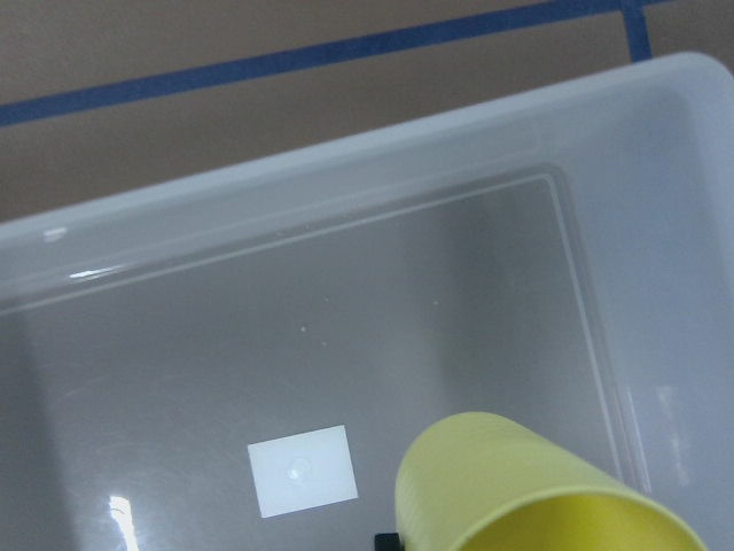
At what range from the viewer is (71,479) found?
23.9 centimetres

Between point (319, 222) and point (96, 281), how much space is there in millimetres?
103

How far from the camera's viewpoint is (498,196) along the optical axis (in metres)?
0.24

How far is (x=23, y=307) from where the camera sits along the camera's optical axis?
23.9 centimetres

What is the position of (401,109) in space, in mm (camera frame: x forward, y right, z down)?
(243, 16, -77)

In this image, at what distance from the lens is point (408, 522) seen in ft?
0.52

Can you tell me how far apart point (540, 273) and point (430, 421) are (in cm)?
8.5

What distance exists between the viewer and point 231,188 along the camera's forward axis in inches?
7.28

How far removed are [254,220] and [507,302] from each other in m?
0.12

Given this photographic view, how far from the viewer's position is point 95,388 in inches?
9.47

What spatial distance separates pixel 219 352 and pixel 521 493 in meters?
0.15

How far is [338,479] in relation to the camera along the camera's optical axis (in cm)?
24.6

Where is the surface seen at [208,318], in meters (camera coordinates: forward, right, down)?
(0.242, -0.072, 0.018)

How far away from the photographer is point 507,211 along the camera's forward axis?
245mm

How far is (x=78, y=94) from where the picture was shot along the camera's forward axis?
238 millimetres

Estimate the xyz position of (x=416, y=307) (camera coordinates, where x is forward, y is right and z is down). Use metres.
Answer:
(0.245, 0.023, 0.013)

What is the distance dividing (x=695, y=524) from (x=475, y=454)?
0.16 metres

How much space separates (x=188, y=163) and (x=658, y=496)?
0.27m
